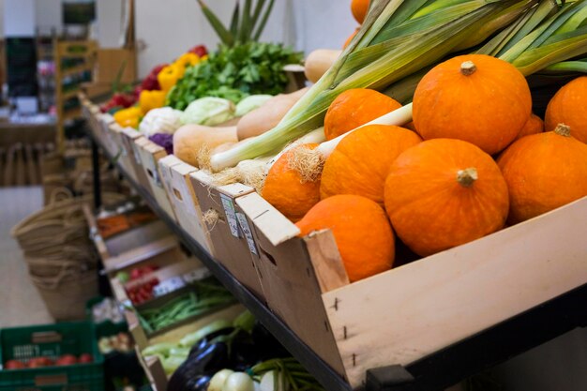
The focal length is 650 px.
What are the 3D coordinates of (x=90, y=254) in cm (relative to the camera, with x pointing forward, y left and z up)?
(457, 142, -41)

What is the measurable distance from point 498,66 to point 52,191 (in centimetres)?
569

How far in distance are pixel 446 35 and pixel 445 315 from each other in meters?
0.55

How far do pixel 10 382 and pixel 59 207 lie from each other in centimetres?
210

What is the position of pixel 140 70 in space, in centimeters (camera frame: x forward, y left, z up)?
(630, 148, 121)

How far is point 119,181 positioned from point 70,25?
13043 millimetres

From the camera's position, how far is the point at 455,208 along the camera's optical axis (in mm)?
853

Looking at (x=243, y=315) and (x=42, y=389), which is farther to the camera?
(x=42, y=389)

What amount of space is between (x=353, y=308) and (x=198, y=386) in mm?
1127

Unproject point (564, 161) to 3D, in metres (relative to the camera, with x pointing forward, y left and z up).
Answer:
(0.91, -0.38, 0.05)

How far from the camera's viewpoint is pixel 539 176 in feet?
3.00

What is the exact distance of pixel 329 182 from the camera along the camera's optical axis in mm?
1001

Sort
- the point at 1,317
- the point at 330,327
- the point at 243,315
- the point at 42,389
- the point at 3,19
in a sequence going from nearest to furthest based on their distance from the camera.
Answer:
the point at 330,327, the point at 243,315, the point at 42,389, the point at 1,317, the point at 3,19

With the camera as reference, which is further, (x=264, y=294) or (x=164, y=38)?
(x=164, y=38)

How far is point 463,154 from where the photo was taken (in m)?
0.88

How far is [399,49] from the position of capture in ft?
3.94

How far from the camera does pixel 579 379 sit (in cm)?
130

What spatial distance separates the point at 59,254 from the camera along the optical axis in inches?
174

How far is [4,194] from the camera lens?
9.29 metres

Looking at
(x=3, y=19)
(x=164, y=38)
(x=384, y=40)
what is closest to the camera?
(x=384, y=40)

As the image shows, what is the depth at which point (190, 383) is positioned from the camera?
181cm

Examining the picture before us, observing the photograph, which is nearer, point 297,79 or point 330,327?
point 330,327

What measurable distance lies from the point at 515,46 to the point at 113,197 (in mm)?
4545
